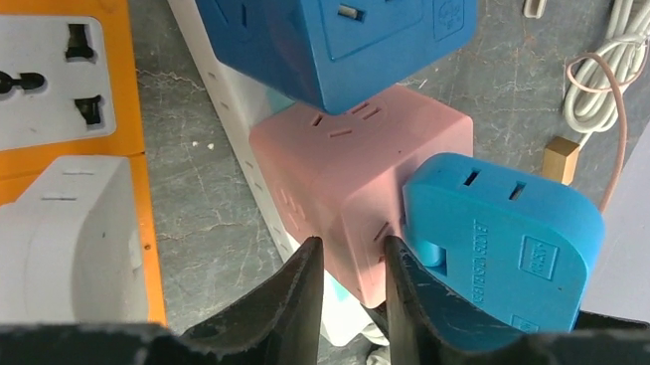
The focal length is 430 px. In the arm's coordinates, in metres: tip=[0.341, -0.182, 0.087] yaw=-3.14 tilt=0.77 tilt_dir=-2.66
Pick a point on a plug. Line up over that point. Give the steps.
Plug: pixel (504, 230)
Where the gripper would land: (352, 246)
Error right in the picture ≈ 0.013 m
Error up in the picture ≈ 0.027 m
Picture right, in the arm's axes = (cos(yaw), sin(yaw)) = (cos(-3.14), sin(-3.14)) = (-1.000, -0.002)
Picture up, in the arm's axes = (-sin(yaw), cos(yaw)) = (0.002, -1.000)
Move = error right × picture right + error up × picture up = 0.013 × (-1.000, -0.002) + 0.027 × (0.002, -1.000) = (-0.013, -0.027) m
Target = tip + move = (0.341, -0.182) + (-0.013, -0.027) = (0.328, -0.209) m
Length of the move = √((-0.013)² + (-0.027)²) = 0.030 m
Lined up before the move (within 0.02 m)? 0.030 ≥ 0.02, so no
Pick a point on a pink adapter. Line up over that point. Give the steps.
Pink adapter: pixel (337, 161)
Where the gripper would land: (352, 246)
Error right in the picture ≈ -0.001 m
Error up in the picture ≈ 0.031 m
Picture right, in the arm's axes = (cos(yaw), sin(yaw)) = (cos(-3.14), sin(-3.14)) = (-1.000, -0.002)
Picture up, in the arm's axes = (-sin(yaw), cos(yaw)) = (0.002, -1.000)
Move = error right × picture right + error up × picture up = -0.001 × (-1.000, -0.002) + 0.031 × (0.002, -1.000) = (0.001, -0.031) m
Target = tip + move = (0.341, -0.182) + (0.001, -0.031) = (0.342, -0.213) m
Length of the move = √(0.001² + (-0.031)²) = 0.031 m
Lined up before the move (within 0.02 m)? 0.031 ≥ 0.02, so no
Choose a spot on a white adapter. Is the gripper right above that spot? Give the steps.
White adapter: pixel (24, 61)
Where the gripper would land: (352, 246)
Error right in the picture ≈ -0.067 m
Error up in the picture ≈ 0.066 m
Picture right, in the arm's axes = (cos(yaw), sin(yaw)) = (cos(-3.14), sin(-3.14)) = (-1.000, -0.002)
Picture up, in the arm's axes = (-sin(yaw), cos(yaw)) = (0.002, -1.000)
Move = error right × picture right + error up × picture up = -0.067 × (-1.000, -0.002) + 0.066 × (0.002, -1.000) = (0.067, -0.066) m
Target = tip + move = (0.341, -0.182) + (0.067, -0.066) = (0.408, -0.248) m
Length of the move = √(0.067² + (-0.066)²) = 0.094 m
Lined up (within 0.02 m)? 0.094 ≥ 0.02, so no
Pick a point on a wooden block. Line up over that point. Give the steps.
Wooden block: pixel (563, 150)
Where the gripper would land: (352, 246)
Error right in the picture ≈ 0.331 m
Error up in the picture ≈ -0.095 m, after correcting for the viewing angle (in raw pixels, the point is above the landing spot)
Picture right, in the arm's axes = (cos(yaw), sin(yaw)) = (cos(-3.14), sin(-3.14)) = (-1.000, -0.002)
Picture up, in the arm's axes = (-sin(yaw), cos(yaw)) = (0.002, -1.000)
Move = error right × picture right + error up × picture up = 0.331 × (-1.000, -0.002) + (-0.095) × (0.002, -1.000) = (-0.331, 0.094) m
Target = tip + move = (0.341, -0.182) + (-0.331, 0.094) = (0.010, -0.088) m
Length of the move = √((-0.331)² + 0.094²) = 0.344 m
Lined up before the move (within 0.02 m)? 0.344 ≥ 0.02, so no
